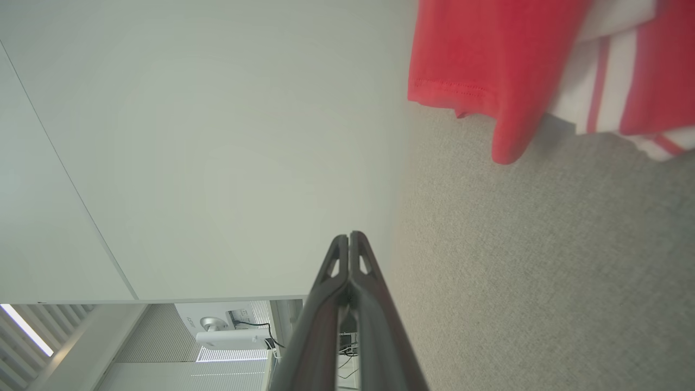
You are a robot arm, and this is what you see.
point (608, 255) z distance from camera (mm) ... 122
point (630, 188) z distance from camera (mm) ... 112
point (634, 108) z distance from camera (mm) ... 98
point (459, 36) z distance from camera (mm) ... 169
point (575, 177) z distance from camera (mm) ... 136
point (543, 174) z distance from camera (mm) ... 155
